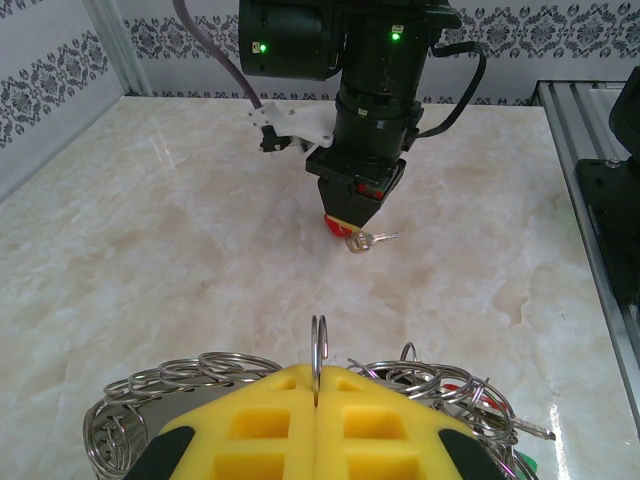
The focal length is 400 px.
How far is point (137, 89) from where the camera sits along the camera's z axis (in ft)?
2.552

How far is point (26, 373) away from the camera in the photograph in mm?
344

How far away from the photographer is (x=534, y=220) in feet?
1.337

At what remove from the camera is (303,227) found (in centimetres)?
43.6

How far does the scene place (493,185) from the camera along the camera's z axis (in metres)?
0.452

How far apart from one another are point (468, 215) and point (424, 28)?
0.233 metres

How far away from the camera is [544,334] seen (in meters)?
0.320

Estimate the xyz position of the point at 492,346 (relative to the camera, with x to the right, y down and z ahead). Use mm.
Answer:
(145, 84, 317)

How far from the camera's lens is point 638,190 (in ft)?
1.186

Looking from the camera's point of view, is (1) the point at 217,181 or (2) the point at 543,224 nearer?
(2) the point at 543,224

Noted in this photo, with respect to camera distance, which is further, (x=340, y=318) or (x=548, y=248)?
(x=548, y=248)

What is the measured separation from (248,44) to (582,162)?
0.406 meters

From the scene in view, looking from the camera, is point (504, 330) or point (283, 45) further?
point (504, 330)

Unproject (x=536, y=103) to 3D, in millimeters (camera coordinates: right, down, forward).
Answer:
(342, -214, 597)

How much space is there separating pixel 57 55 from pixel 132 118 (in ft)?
0.479

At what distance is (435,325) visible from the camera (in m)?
0.336

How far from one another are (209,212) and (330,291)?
0.622ft

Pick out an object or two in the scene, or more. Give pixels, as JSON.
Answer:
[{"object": "keyring", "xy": [204, 372]}]
